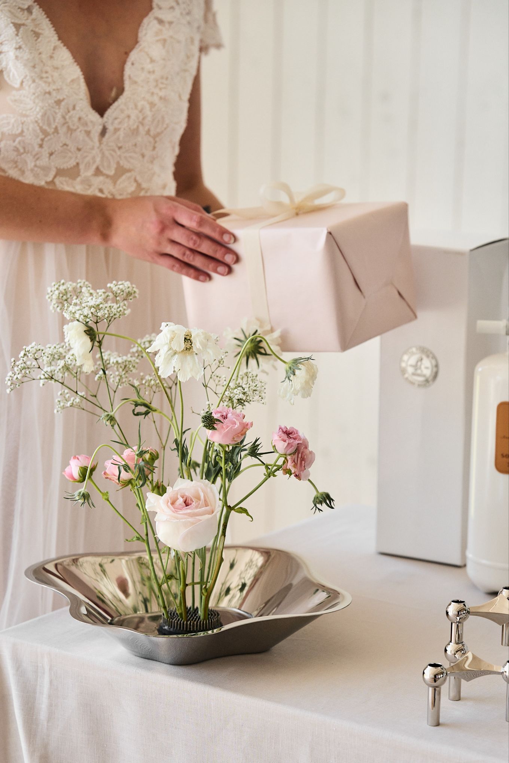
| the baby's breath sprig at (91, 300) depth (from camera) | 1.18 m |
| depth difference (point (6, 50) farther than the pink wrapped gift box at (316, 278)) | 0.23 m |
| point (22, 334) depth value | 1.65 m |
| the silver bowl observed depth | 1.34 m |
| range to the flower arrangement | 1.19 m |
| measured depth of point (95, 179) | 1.71 m |
